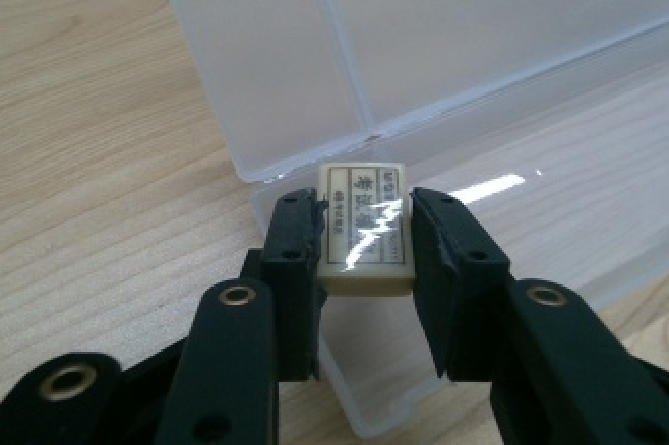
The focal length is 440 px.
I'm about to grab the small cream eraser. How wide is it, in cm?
1.9 cm
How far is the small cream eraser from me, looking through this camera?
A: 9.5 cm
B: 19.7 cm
A: 9.5 cm
